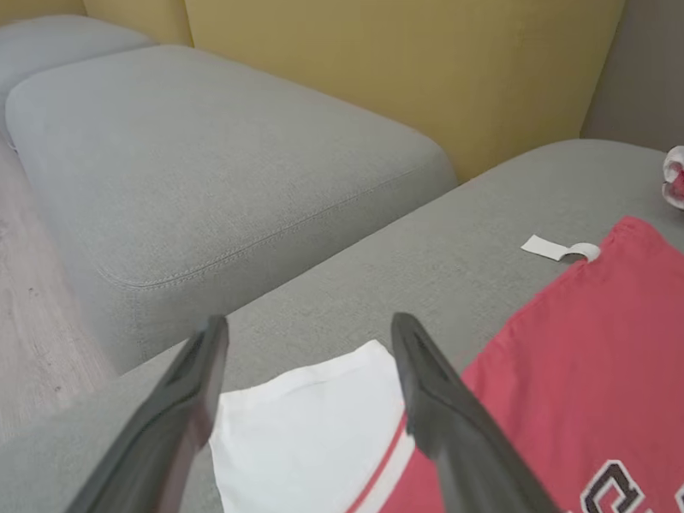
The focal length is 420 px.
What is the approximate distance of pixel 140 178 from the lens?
0.560m

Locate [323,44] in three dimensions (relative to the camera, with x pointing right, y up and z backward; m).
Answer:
(-0.040, 0.427, -0.880)

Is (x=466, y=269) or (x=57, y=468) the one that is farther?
(x=466, y=269)

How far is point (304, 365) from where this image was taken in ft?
0.952

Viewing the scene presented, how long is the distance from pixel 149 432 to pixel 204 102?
2.618ft

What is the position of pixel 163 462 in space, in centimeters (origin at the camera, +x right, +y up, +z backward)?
(-3.0, -3.4, -6.5)

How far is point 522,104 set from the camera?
2.238 feet

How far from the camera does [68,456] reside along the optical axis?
244mm

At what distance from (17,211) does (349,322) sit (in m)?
1.344

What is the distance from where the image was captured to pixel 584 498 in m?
0.212

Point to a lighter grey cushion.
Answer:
[204, 164]

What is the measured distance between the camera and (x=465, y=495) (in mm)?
66

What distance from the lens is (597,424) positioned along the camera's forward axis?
246 mm

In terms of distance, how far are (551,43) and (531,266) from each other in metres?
0.438

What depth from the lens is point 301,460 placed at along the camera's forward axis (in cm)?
22.8

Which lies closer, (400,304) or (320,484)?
(320,484)

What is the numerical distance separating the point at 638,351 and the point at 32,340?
990 mm

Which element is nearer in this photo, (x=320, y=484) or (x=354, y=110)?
(x=320, y=484)
